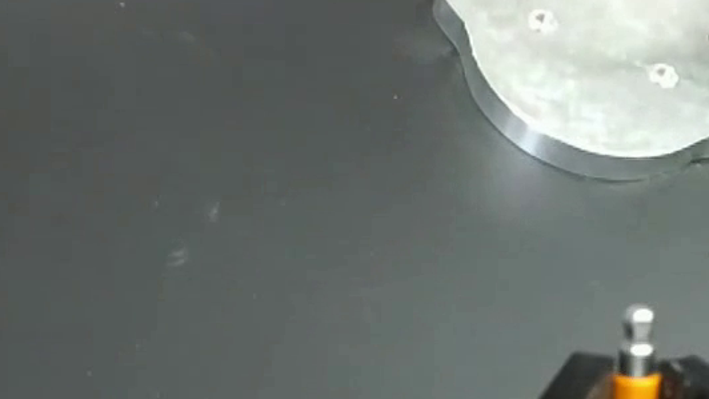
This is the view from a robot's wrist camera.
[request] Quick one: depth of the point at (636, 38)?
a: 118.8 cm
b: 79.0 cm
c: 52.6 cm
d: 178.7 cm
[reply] c
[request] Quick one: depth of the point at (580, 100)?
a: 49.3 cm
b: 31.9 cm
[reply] a
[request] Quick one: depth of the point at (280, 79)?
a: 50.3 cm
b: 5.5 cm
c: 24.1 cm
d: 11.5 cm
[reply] a
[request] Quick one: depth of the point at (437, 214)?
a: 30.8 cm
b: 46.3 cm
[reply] b
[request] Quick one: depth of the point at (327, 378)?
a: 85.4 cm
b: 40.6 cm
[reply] b
